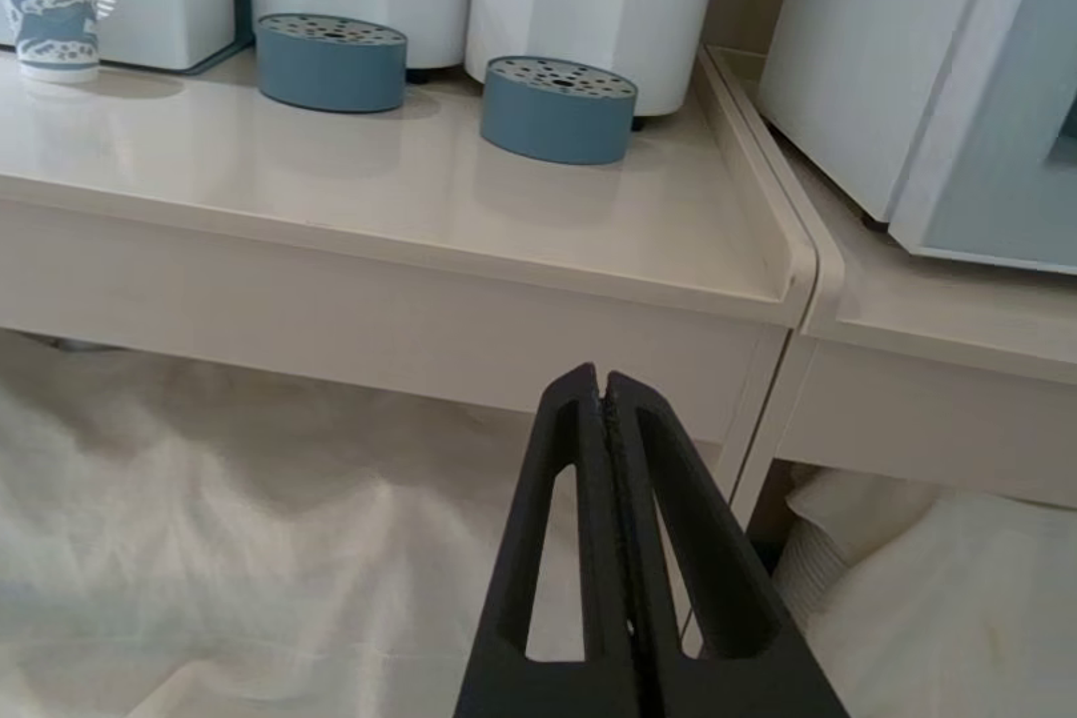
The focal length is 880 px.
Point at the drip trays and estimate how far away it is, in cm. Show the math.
Pixel: (559, 109)
Edges: (482, 100), (632, 121)
Size in the image = √((632 - 482)² + (121 - 100)²) = 151 px
Real size ≈ 11.3 cm
Distance from the camera = focal length · real size / size in the image = 880 · 11.3 / 151 = 65.9 cm
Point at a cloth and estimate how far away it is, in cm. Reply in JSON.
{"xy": [181, 545], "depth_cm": 76.1}
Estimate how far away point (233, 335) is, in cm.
53.5
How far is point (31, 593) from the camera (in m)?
0.781
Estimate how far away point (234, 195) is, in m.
0.504
